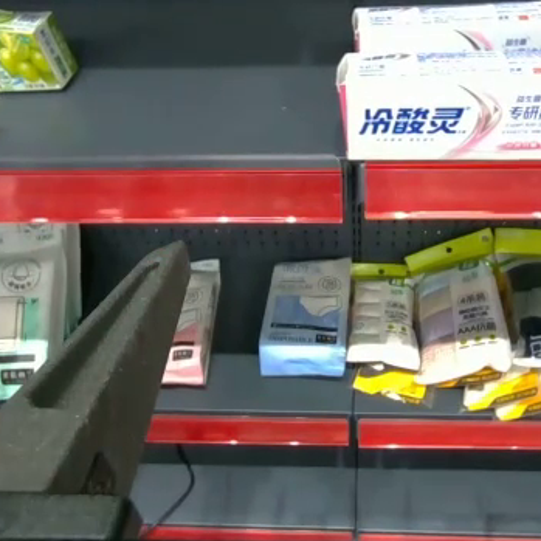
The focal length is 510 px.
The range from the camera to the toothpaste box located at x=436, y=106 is 319 mm.
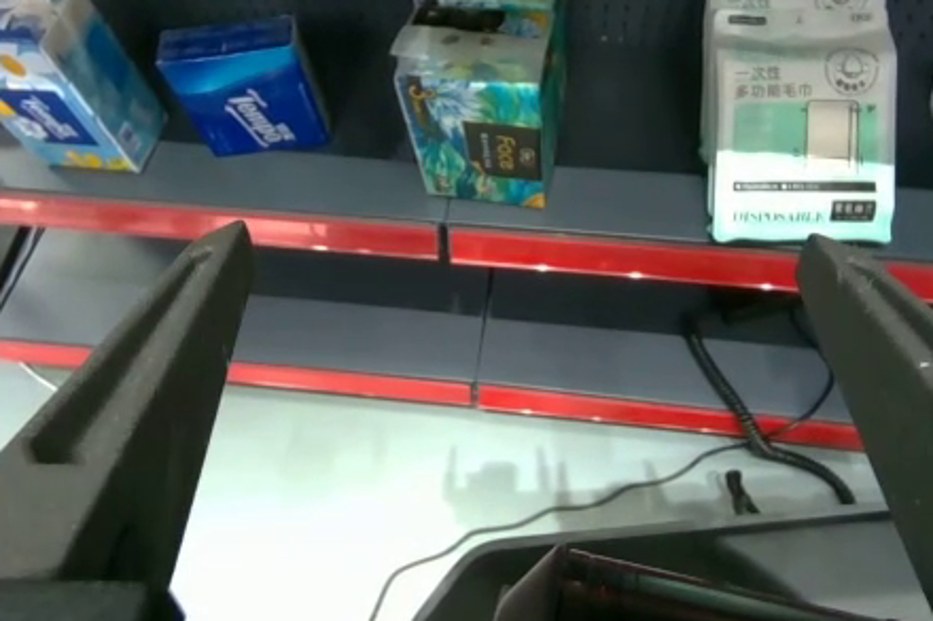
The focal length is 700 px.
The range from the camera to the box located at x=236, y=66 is 711 mm.
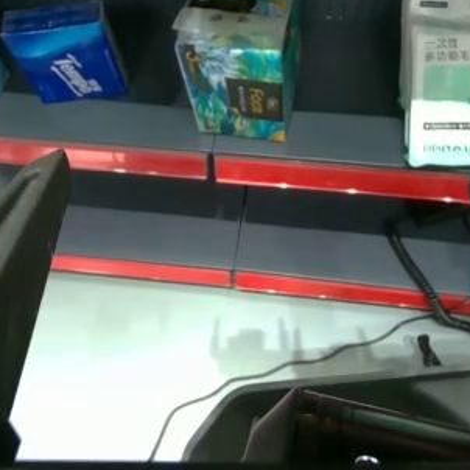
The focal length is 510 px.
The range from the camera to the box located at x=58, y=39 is 716 mm.
